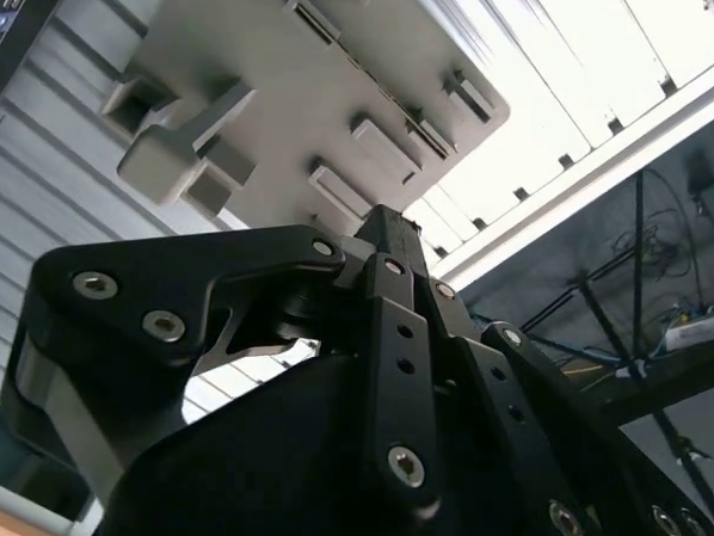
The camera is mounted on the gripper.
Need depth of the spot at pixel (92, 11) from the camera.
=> Around 31.0 cm.
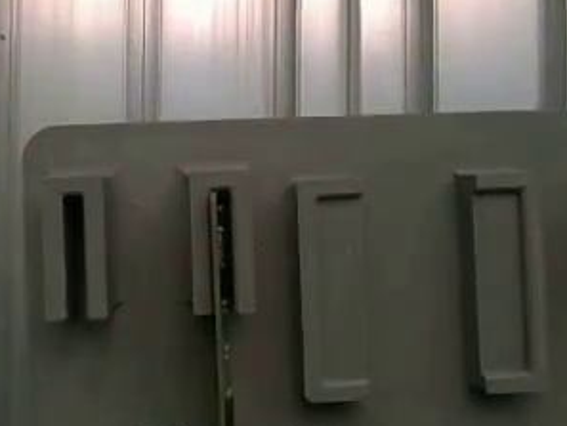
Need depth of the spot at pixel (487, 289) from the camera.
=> Around 21.1 cm.
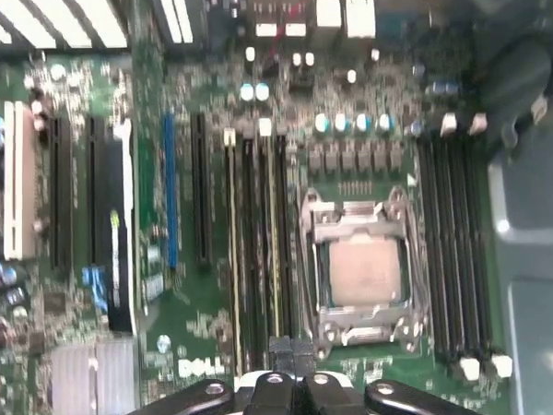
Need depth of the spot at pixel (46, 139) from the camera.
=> Around 21.2 cm.
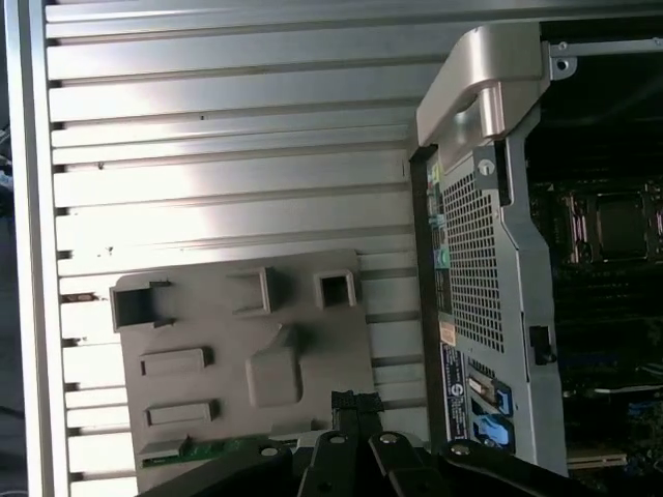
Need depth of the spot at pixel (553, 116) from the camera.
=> Around 34.7 cm.
